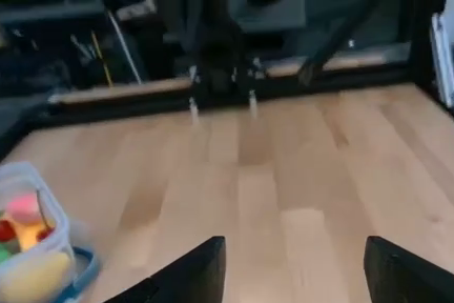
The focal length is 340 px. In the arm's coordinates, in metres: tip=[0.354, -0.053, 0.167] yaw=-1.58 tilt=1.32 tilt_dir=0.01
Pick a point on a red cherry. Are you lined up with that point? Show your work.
Red cherry: pixel (1, 233)
Going straight down, the gripper lands: below the image
Gap right in the image ≈ -0.277 m
Gap up in the image ≈ 0.165 m
Image right, in the arm's axes = (cos(yaw), sin(yaw)) = (cos(-1.58), sin(-1.58)) = (-0.009, -1.000)
Image up, in the arm's axes = (-sin(yaw), cos(yaw)) = (1.000, -0.009)
Move = gap right × image right + gap up × image up = -0.277 × (-0.009, -1.000) + 0.165 × (1.000, -0.009) = (0.167, 0.276) m
Target = tip + move = (0.354, -0.053) + (0.167, 0.276) = (0.521, 0.223) m
Distance to move = √(0.167² + 0.276²) = 0.323 m
Lined up (within 0.02 m)? 0.323 ≥ 0.02, so no
